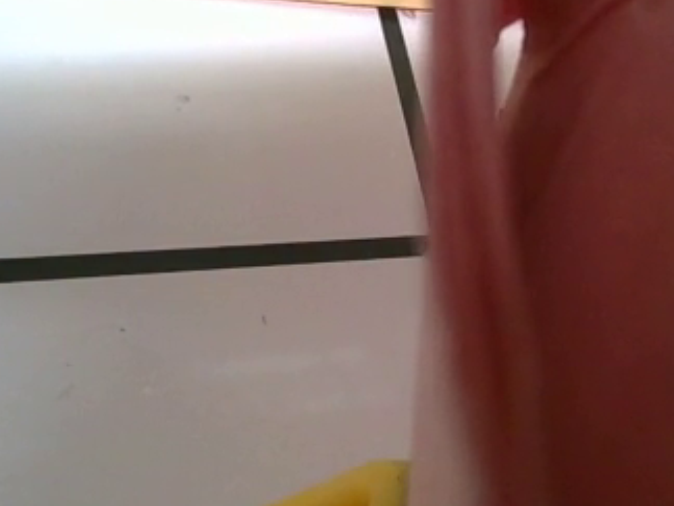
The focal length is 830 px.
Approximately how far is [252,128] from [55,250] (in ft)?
0.126

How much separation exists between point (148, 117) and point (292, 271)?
0.123 feet

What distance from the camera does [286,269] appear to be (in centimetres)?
13.0

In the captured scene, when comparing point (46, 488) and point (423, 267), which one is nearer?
point (46, 488)

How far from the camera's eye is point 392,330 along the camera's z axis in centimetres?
12.7

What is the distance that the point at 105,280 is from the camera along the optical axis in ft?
0.410

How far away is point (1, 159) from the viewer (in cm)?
13.3

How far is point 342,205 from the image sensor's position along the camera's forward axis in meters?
0.138

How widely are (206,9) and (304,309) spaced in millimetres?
65

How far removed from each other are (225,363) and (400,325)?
0.027 meters

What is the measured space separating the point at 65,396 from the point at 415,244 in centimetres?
5.7

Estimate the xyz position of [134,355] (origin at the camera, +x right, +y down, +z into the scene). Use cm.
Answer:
(-2.8, 1.4, 12.0)

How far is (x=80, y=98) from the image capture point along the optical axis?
0.463 ft

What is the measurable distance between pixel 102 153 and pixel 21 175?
0.041 feet

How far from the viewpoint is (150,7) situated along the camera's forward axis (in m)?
0.154

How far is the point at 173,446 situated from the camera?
0.374 feet

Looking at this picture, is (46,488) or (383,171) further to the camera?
(383,171)

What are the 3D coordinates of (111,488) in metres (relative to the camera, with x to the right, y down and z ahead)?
(-0.028, 0.030, 0.110)

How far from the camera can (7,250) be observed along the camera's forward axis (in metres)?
0.125

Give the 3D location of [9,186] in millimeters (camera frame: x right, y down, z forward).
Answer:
(-50, -10, 131)
